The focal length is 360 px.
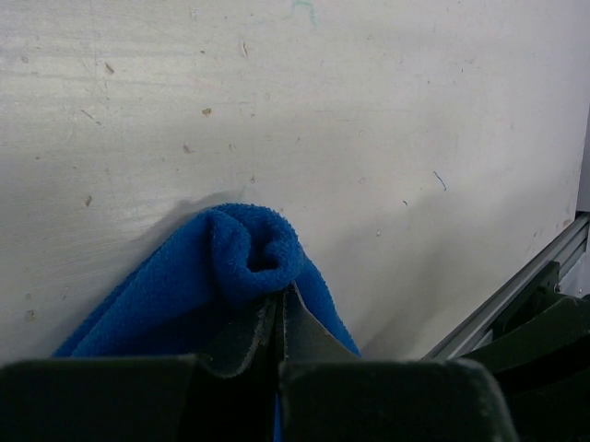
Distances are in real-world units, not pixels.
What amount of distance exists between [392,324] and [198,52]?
0.637 ft

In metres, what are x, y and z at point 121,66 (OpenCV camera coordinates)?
(-0.055, -0.048, 0.108)

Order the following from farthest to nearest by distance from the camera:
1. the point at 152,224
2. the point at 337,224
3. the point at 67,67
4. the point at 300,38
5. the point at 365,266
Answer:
the point at 365,266
the point at 337,224
the point at 300,38
the point at 152,224
the point at 67,67

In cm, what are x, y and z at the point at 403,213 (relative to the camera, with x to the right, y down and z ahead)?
(6.4, -0.7, 22.5)

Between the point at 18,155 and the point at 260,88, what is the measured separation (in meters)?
0.084

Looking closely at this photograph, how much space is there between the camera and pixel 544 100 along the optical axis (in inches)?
14.86

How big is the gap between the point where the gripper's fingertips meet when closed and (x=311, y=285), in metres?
0.013

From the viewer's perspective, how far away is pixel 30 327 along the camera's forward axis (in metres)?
0.102

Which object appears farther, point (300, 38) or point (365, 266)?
point (365, 266)

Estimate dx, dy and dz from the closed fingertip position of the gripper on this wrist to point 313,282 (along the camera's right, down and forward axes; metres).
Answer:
(0.014, 0.000, 0.006)

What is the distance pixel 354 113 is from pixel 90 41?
0.118 meters

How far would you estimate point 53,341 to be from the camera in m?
0.107

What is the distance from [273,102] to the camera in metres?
0.147

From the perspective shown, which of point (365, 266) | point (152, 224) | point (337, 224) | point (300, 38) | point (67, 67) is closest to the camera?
point (67, 67)

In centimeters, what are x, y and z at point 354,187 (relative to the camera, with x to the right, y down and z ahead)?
(2.8, -1.9, 19.0)

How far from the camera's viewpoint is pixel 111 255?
0.114 meters

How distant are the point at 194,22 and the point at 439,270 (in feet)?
0.754

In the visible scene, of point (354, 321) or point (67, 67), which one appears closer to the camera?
point (67, 67)

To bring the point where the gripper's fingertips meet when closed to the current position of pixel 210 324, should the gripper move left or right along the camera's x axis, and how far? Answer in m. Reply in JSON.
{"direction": "left", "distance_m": 0.025}

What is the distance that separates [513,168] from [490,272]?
102mm

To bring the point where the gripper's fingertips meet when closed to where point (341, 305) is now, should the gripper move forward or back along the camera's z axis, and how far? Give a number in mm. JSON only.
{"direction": "forward", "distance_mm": 49}

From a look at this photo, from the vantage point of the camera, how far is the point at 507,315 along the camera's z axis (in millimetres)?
368

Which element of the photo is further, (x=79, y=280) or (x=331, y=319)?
(x=331, y=319)

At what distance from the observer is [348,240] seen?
0.193 m

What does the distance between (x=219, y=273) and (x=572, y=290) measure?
68.8 cm

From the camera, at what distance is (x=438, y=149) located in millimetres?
242

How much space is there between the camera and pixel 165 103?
0.119 metres
